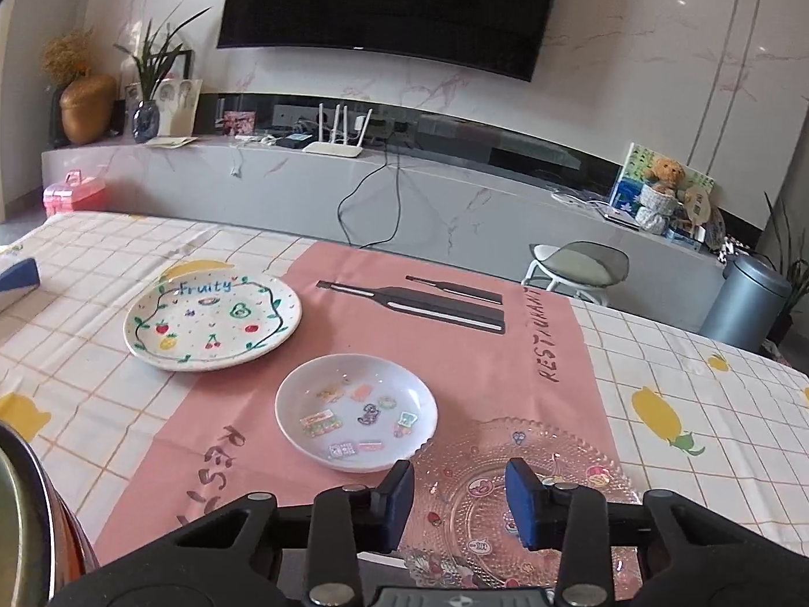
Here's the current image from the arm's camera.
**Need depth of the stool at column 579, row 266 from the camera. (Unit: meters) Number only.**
1.116

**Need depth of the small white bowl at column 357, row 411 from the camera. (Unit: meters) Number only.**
0.259

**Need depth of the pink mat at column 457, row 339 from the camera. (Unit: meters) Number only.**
0.351

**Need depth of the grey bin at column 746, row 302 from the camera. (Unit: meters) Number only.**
1.211

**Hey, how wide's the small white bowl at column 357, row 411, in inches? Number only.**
3.8

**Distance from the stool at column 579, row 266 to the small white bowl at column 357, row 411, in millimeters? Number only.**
988

